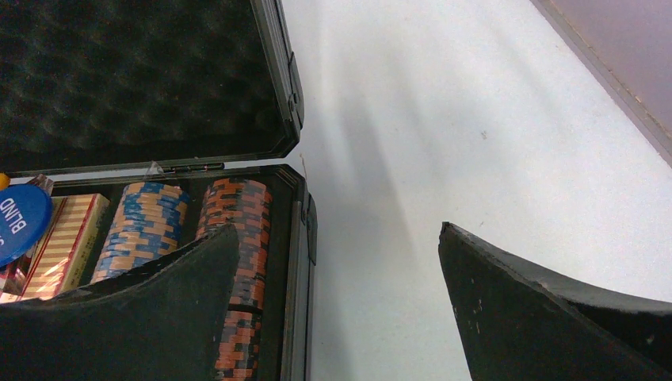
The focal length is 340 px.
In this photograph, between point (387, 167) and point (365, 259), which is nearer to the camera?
point (365, 259)

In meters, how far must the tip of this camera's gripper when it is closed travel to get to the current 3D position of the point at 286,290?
0.044

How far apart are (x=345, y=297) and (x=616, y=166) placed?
0.210 metres

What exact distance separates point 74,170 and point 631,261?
0.347 metres

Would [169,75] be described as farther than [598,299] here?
Yes

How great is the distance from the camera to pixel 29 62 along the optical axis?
0.179 meters

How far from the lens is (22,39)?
0.556 feet

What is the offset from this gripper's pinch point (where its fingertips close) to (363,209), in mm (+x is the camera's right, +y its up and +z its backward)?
(18, 5, -93)

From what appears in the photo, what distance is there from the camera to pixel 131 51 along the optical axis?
0.583 ft

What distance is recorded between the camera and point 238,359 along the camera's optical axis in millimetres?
146

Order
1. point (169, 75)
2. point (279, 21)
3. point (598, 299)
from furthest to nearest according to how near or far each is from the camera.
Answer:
point (169, 75)
point (279, 21)
point (598, 299)

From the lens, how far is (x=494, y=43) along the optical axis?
1.016 feet

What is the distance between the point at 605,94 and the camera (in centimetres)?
26.8

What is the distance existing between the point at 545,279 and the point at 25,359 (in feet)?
0.344

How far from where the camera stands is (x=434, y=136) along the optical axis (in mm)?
266

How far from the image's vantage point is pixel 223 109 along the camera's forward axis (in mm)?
199

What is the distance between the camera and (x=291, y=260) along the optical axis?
6.90 inches

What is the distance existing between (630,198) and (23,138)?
393 mm

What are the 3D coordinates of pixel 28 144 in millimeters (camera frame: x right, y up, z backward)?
(-198, 31, -215)

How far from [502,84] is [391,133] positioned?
4.16 inches

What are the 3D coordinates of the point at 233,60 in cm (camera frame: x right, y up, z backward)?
(-5.5, 6.8, -17.6)

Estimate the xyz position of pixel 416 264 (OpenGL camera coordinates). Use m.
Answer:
(0.050, -0.047, -0.219)

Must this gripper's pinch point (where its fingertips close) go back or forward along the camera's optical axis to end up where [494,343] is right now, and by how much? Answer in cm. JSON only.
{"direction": "back", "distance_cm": 5.4}

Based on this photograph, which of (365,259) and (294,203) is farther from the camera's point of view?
(365,259)

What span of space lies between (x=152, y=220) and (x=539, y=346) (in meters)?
0.178

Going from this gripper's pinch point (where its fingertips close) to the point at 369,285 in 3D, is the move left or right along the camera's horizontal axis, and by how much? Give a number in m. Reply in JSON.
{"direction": "right", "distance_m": 0.020}

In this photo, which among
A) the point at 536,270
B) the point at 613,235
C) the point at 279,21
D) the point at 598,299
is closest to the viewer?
the point at 598,299
